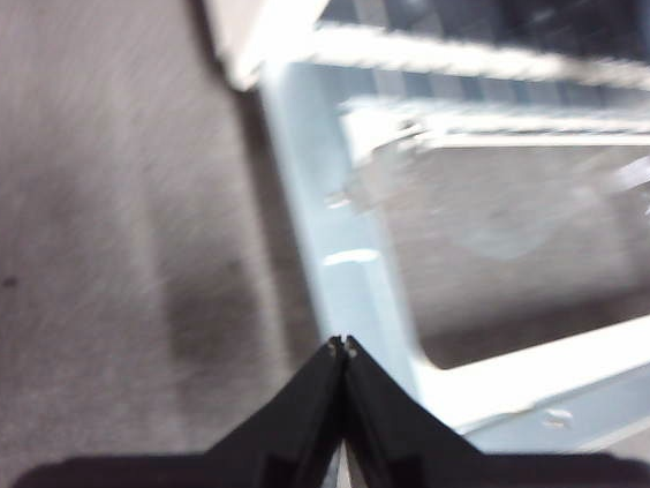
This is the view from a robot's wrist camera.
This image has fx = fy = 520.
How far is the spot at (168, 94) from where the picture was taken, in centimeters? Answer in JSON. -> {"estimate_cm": 22.6}
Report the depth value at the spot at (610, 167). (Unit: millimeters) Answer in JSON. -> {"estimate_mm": 339}
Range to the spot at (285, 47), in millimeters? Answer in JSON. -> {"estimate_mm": 187}
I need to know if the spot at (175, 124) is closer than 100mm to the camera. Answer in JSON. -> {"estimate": false}
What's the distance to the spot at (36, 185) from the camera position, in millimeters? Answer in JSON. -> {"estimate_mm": 193}
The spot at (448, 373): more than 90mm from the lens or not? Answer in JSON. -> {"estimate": true}
